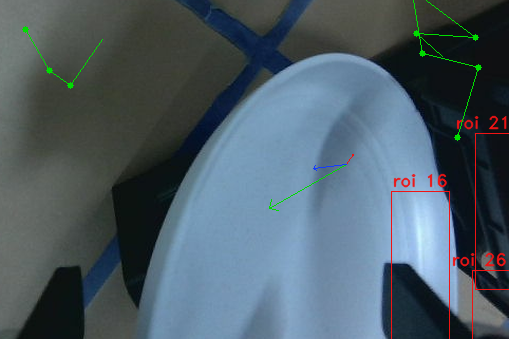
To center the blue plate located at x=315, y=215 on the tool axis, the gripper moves four centimetres to the right and zero centimetres up.
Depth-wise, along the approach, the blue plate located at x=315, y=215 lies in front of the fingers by five centimetres.
